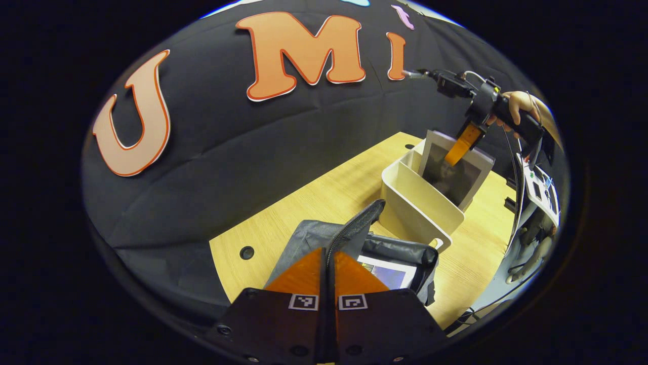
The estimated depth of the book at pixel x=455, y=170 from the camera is 10.5 in.
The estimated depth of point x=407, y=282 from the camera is 10.4 in.
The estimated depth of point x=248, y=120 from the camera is 12.5 in.
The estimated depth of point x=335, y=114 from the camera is 18.5 in.
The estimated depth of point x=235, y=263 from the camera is 16.3 in.
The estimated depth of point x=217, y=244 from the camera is 18.7 in.
